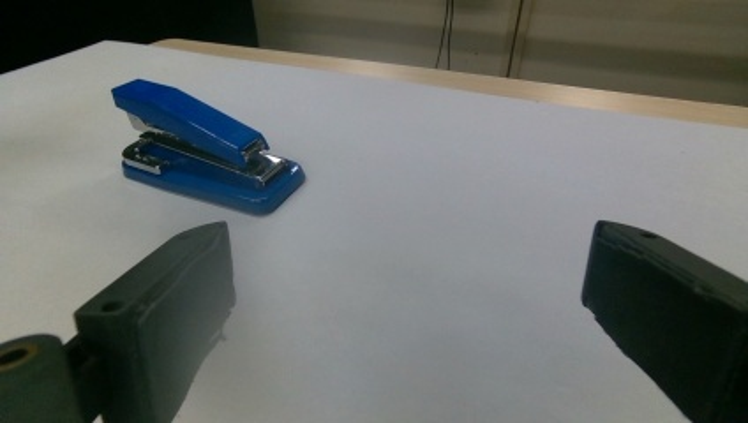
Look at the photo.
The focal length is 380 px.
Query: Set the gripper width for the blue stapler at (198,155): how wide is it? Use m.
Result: 0.058 m wide.
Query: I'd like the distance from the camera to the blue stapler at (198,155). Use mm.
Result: 249 mm or so.
